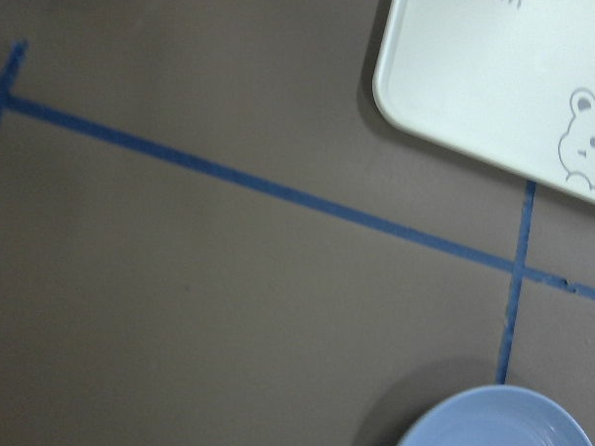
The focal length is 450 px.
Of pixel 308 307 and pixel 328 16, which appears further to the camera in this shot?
pixel 328 16

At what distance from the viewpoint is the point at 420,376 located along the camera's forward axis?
1.120ft

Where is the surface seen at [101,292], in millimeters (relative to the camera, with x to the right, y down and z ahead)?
(-127, 45, 295)

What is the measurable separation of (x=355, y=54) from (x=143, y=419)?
30.4 cm

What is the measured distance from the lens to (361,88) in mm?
357

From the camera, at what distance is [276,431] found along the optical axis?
1.022 feet

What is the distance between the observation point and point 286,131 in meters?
0.338

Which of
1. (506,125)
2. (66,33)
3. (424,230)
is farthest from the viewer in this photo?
(506,125)

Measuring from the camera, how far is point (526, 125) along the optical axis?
0.388 meters

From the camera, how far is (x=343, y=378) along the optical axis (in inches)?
12.87

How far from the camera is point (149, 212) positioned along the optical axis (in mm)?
308

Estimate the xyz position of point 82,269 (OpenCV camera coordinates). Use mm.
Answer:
(-138, 30, 294)

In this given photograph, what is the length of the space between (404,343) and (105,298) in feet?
0.705

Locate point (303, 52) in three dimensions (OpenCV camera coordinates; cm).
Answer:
(0.5, -13.1, 34.8)

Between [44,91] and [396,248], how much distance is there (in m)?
0.269

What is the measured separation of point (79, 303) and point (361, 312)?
19.3 centimetres

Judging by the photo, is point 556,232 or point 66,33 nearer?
point 66,33

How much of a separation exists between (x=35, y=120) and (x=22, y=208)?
0.191ft

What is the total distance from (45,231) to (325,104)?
21.4cm

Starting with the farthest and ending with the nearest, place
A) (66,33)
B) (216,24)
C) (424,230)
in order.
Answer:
(424,230) → (216,24) → (66,33)

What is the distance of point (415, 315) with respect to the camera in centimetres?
34.6

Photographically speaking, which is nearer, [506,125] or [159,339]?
[159,339]

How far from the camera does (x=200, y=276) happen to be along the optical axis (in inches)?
12.24
